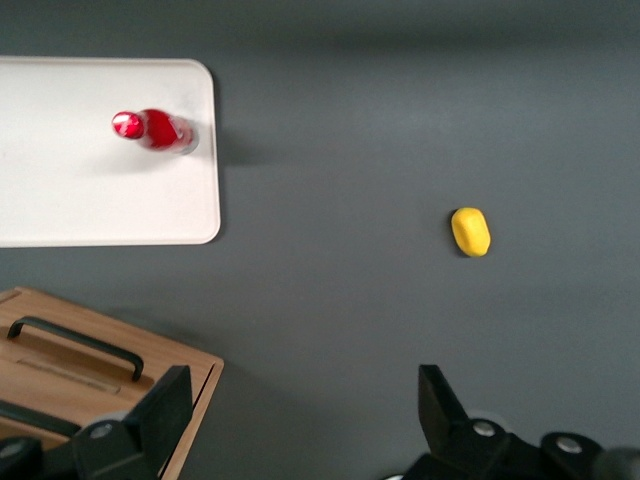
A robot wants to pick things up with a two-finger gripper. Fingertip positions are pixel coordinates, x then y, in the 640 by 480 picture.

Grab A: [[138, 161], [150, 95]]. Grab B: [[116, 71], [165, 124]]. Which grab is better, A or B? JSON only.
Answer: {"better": "A", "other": "slips"}

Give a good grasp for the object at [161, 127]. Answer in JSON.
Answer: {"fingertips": [[142, 152], [149, 105]]}

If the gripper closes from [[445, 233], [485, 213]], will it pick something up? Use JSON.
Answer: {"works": true}

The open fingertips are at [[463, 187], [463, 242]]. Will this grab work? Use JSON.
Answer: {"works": false, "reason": "finger_hits_object"}

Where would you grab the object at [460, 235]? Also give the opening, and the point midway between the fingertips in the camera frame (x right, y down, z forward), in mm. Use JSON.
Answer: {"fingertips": [[444, 236], [492, 226]], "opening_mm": 81, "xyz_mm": [230, -14, 616]}

